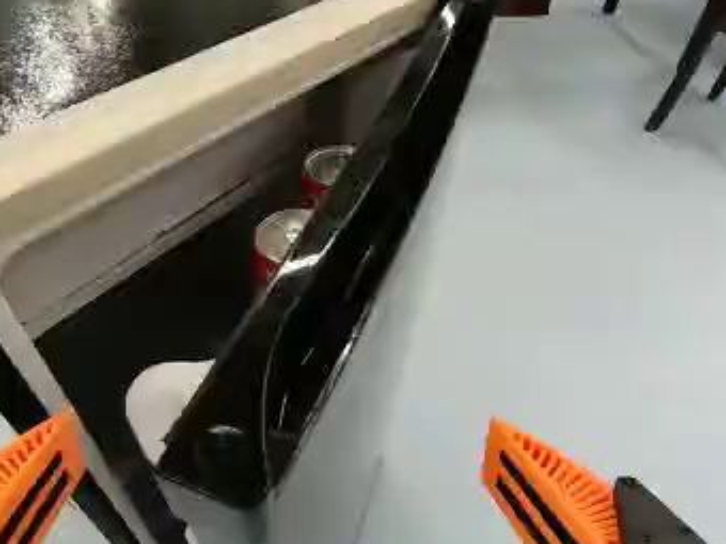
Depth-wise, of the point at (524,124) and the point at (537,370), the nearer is the point at (537,370).
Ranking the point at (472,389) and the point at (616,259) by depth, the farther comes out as the point at (616,259).
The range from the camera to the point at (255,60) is 12 inches.
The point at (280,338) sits 7 inches from the camera.
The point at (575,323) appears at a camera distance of 50 inches.
